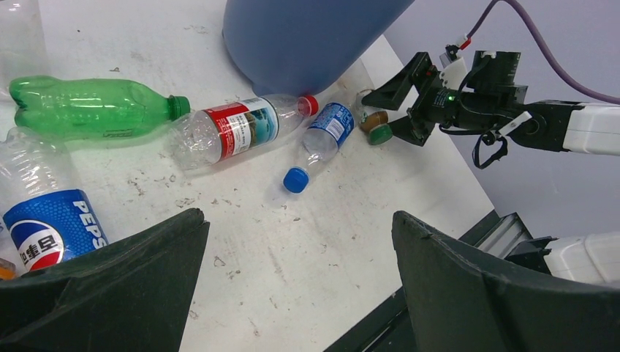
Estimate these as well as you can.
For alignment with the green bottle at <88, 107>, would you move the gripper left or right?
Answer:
left
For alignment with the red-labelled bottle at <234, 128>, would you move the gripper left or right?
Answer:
left
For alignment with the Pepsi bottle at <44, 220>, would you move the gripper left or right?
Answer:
left
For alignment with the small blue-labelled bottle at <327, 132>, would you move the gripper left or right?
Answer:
right
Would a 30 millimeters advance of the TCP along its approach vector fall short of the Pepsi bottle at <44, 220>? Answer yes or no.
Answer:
Yes
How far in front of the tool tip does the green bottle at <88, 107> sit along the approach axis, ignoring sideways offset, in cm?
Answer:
16.5
